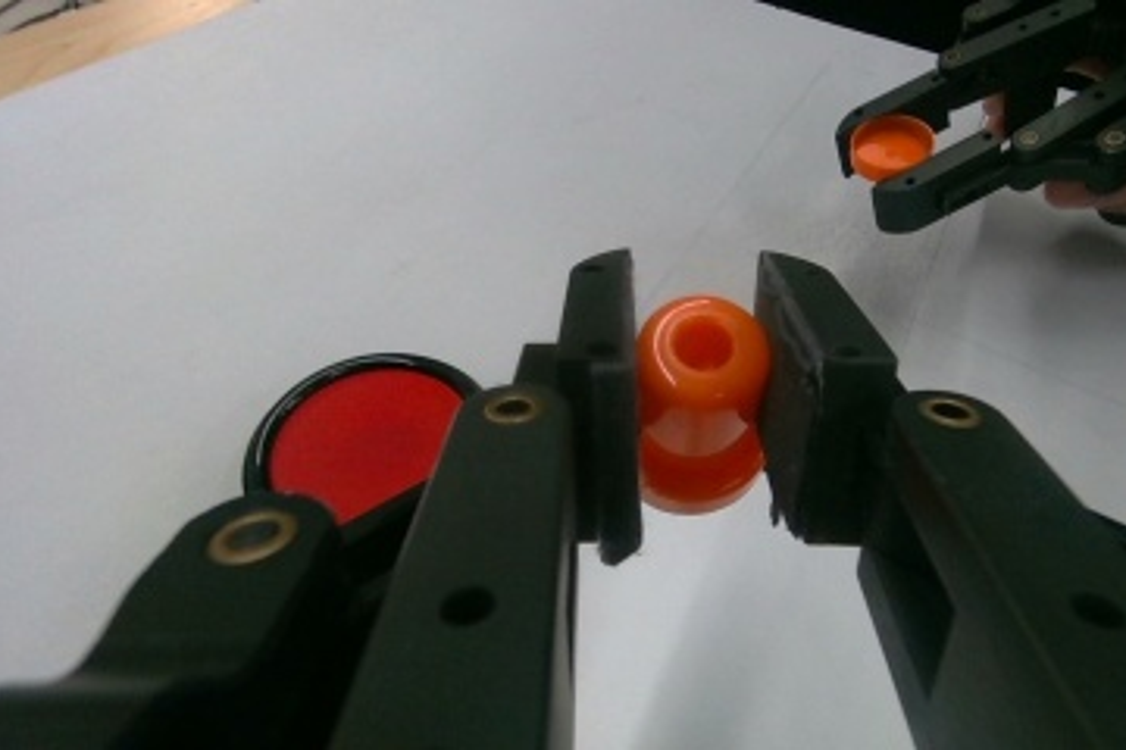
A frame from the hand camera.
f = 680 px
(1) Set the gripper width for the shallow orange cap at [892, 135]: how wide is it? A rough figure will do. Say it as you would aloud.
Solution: Three centimetres.
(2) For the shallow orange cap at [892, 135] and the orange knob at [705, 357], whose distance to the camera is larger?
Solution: The shallow orange cap.
